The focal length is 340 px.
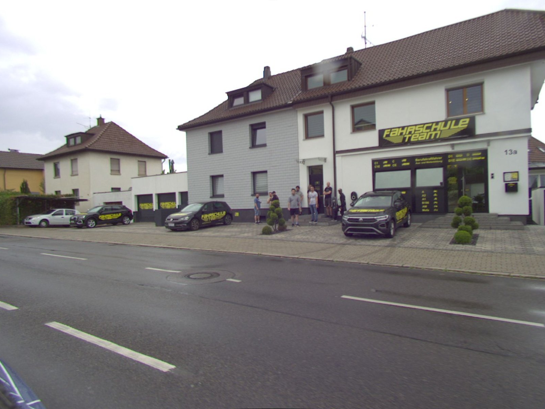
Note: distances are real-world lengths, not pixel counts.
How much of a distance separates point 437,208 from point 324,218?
17.2 feet

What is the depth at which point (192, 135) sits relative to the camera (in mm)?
23547

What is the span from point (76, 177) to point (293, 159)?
78.9ft

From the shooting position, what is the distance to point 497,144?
44.9ft

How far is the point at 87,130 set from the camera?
3912 centimetres

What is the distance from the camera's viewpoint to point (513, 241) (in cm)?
1005

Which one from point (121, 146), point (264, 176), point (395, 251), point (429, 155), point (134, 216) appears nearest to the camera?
point (395, 251)

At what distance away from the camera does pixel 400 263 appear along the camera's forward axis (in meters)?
8.35

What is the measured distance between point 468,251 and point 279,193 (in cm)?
1168

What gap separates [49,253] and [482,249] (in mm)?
14111

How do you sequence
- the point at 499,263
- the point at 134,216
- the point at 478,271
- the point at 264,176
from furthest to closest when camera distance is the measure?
the point at 134,216 → the point at 264,176 → the point at 499,263 → the point at 478,271

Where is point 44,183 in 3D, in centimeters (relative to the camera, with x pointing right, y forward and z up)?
(-2810, 4214, 251)

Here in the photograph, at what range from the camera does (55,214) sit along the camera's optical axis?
28333mm

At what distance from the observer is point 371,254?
31.4 feet

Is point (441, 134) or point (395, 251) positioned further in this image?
point (441, 134)

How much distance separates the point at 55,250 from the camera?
13.4 meters

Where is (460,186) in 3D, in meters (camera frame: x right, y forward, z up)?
(8.06, 14.50, 0.76)

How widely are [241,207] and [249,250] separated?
10.1 meters

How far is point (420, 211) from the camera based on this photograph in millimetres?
15478

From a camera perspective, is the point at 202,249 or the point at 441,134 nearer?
the point at 202,249

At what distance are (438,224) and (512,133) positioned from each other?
4544mm

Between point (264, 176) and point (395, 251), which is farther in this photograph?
point (264, 176)

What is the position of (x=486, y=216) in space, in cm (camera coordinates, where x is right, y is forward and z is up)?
(833, 1313, -45)
